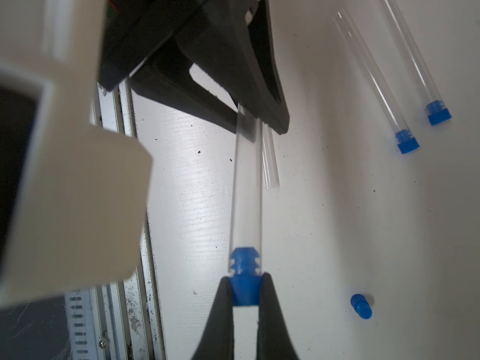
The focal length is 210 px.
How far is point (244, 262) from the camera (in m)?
0.088
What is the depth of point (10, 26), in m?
0.037
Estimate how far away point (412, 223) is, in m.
0.224
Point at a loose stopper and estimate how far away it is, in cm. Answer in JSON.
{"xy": [361, 306], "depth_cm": 21.1}
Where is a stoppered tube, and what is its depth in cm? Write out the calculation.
Position in the image: (373, 80)
Edge pixels: (338, 10), (411, 151)
Size in pixels = sqrt((411 - 338)**2 + (151 - 10)**2) = 159 px
True size ~ 15.9 cm
Distance = focal length * true size / size in pixels = 210 * 15.9 / 159 = 21.0 cm
